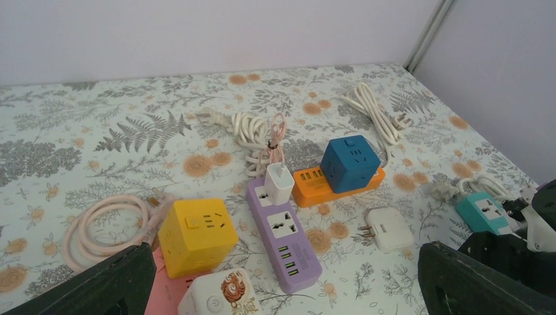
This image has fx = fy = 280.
<question>If the robot must leave behind whichever item appears nearer the top of the photo, which of the purple power strip or the plug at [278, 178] does it take?
(A) the purple power strip (B) the plug</question>
<answer>A</answer>
<question>A caption banner slides in from one edge of the photo. From which edge, top or bottom, must it come to cover the blue cube at [350, 163] before the purple power strip?
(A) top (B) bottom</question>
<answer>A</answer>
